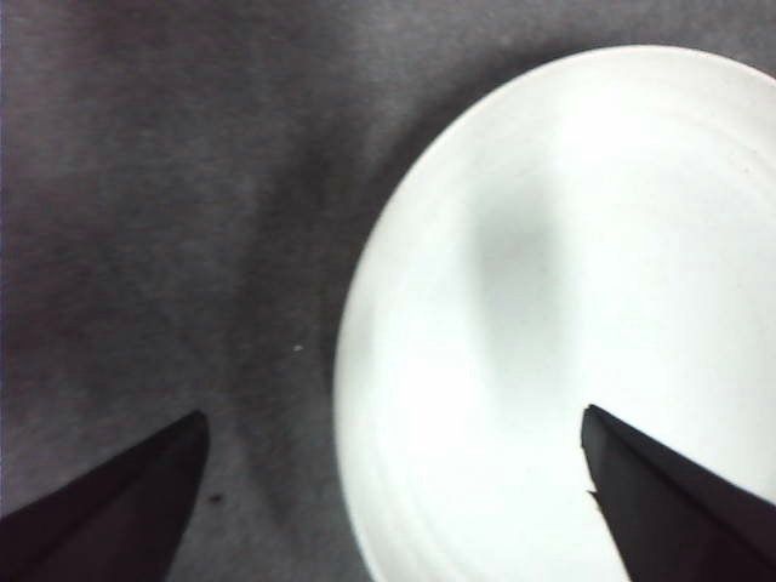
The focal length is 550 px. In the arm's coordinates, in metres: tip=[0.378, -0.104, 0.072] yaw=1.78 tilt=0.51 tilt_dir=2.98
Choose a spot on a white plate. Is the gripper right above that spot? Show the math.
White plate: at (572, 254)
Going straight down, the gripper lands at: (379, 411)
Error right in the image ≈ 0.065 m
Error up in the image ≈ 0.047 m
Image right, in the arm's axes = (cos(yaw), sin(yaw)) = (cos(1.78), sin(1.78)) = (-0.208, 0.978)
Image up, in the arm's axes = (-sin(yaw), cos(yaw)) = (-0.978, -0.208)
Move = error right × image right + error up × image up = 0.065 × (-0.208, 0.978) + 0.047 × (-0.978, -0.208) = (-0.059, 0.054) m
Goal = tip + move = (0.378, -0.104) + (-0.059, 0.054) = (0.319, -0.050) m
Distance to move = √((-0.059)² + 0.054²) = 0.080 m
Lined up (within 0.02 m)? 0.080 ≥ 0.02, so no
